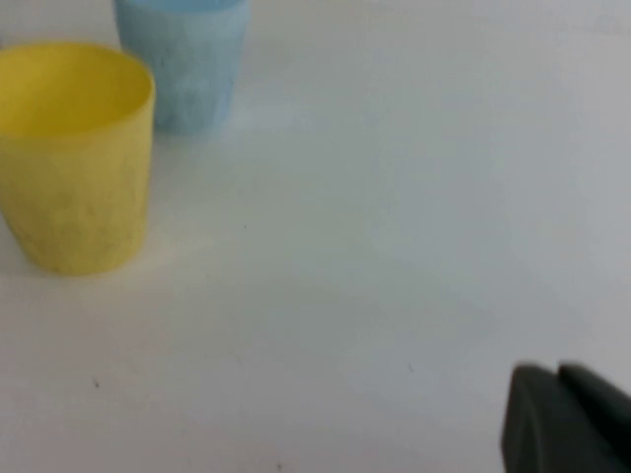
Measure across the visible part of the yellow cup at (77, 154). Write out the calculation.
Real size ~ 10.7 cm
Endpoints: (77, 42), (77, 275)
Size in the image = 275 - 42 = 233 px
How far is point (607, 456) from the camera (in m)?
0.084
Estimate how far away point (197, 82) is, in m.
0.342
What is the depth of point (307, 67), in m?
0.472
